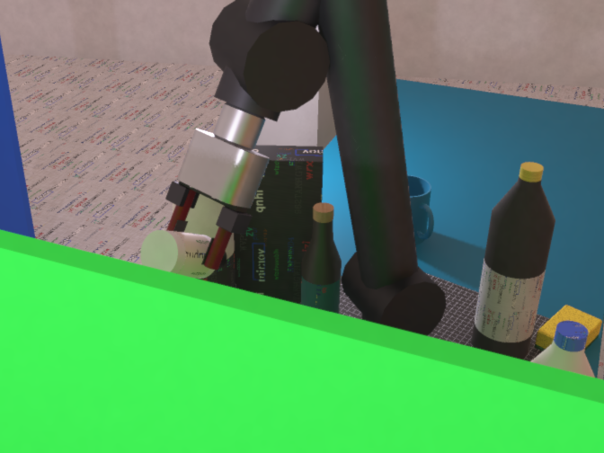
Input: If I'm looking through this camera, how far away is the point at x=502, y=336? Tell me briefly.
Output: Around 1.22 metres.
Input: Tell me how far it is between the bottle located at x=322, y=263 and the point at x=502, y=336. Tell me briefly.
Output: Just about 0.29 metres.
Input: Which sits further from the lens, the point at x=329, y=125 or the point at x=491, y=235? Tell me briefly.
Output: That's the point at x=329, y=125.
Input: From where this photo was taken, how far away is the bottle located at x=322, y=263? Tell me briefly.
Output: About 1.20 metres from the camera.
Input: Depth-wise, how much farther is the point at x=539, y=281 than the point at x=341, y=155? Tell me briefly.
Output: It's 0.19 metres farther away.
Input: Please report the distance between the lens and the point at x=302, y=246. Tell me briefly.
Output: The point at x=302, y=246 sits about 1.28 metres away.
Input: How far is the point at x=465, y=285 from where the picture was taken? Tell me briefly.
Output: It's 1.42 metres away.
